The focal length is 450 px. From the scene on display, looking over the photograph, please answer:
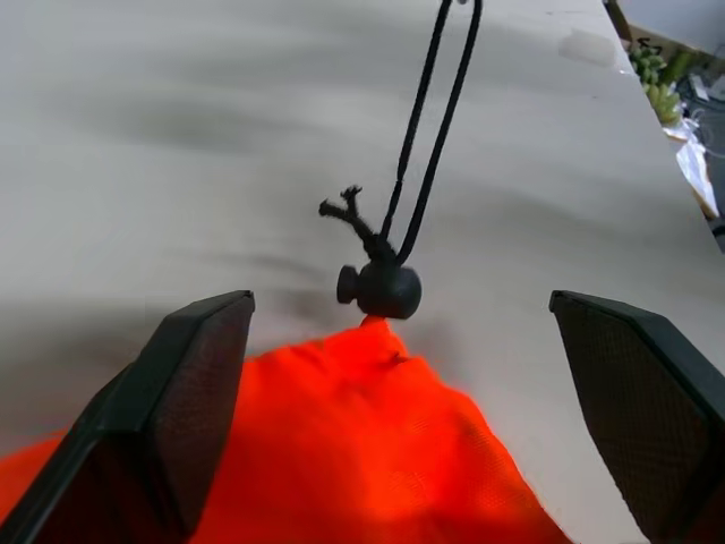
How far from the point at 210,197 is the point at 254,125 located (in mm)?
44

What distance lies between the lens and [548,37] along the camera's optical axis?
0.992 feet

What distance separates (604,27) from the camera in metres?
0.338

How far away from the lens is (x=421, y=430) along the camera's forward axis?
0.108 meters

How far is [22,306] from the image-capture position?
0.370 feet

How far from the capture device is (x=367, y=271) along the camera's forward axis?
10.1cm

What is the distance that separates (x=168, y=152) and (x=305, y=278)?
73 mm

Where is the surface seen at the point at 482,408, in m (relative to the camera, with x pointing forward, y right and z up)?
(0.115, 0.031, -0.035)

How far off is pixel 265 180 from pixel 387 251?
7.4 cm

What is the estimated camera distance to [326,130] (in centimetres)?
18.4

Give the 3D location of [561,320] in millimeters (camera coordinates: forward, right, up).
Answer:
(98, 44, -10)

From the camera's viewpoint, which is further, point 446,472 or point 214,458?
point 446,472

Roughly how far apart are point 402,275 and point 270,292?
47 mm

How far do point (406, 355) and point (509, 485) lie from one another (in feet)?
0.130

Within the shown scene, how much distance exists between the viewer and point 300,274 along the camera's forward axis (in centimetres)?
13.8

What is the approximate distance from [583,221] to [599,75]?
160 mm

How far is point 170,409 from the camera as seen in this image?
0.061 meters

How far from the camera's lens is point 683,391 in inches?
2.41

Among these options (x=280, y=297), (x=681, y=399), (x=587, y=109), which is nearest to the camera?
(x=681, y=399)

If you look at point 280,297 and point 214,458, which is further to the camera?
point 280,297

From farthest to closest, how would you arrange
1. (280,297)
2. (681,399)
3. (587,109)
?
(587,109) > (280,297) > (681,399)

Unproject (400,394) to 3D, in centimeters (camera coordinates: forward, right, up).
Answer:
(11.2, 1.0, -3.1)

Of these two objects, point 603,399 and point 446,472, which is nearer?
point 603,399
